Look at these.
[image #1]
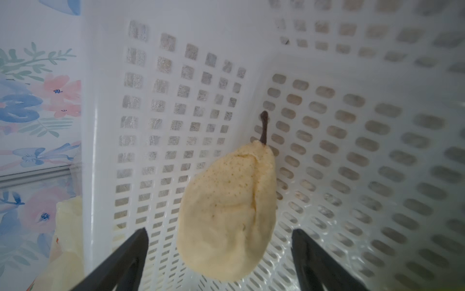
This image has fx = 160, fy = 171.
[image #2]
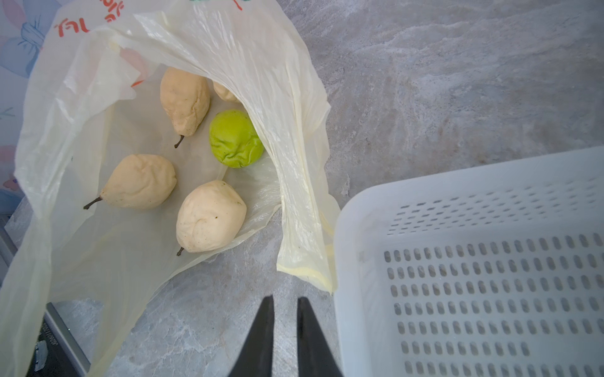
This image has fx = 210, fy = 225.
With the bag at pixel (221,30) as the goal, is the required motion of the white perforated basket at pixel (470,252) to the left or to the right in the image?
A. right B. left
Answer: B
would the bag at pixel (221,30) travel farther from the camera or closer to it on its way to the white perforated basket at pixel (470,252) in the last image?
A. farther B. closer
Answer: A
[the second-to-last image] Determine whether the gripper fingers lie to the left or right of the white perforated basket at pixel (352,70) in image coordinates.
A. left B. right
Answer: A
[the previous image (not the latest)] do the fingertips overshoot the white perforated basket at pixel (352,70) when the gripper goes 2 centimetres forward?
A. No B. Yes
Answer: A
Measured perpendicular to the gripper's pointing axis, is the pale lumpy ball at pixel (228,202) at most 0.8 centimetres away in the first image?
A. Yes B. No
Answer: B
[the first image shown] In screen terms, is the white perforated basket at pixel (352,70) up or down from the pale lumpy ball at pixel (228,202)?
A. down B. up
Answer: B
